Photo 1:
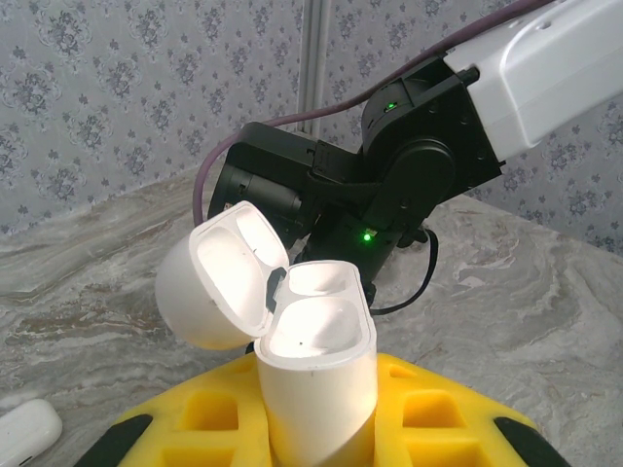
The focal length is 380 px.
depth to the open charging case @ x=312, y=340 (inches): 2.8
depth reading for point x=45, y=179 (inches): 20.8
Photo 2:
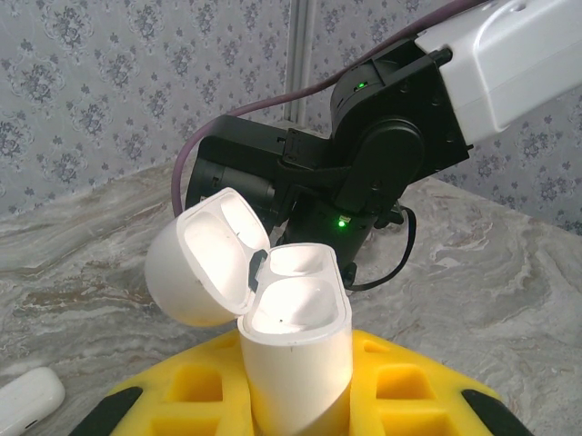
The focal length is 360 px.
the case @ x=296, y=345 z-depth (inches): 2.3
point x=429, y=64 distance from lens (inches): 6.7
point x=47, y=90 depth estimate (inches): 19.3
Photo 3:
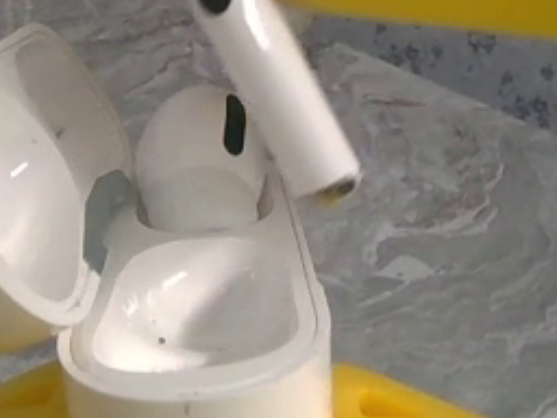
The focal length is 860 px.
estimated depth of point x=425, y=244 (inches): 20.8
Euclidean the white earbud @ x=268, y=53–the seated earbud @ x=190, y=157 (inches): 1.0
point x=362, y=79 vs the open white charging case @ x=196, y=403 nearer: open white charging case @ x=196, y=403
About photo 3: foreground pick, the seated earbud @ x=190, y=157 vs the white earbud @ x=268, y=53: white earbud
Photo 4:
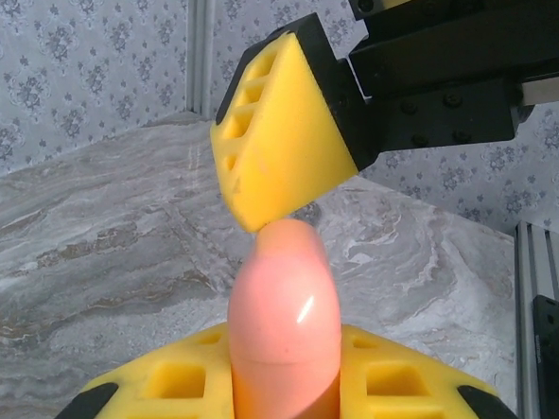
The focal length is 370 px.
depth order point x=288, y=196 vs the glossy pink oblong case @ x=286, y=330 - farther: point x=288, y=196
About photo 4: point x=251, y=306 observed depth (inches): 2.5
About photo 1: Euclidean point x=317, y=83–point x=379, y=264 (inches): 28.1
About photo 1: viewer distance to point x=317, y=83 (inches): 34.2
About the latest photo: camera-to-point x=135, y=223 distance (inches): 19.6
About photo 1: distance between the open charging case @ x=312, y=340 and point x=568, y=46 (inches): 7.5
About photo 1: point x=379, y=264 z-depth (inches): 10.1
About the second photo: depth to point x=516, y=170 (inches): 26.2
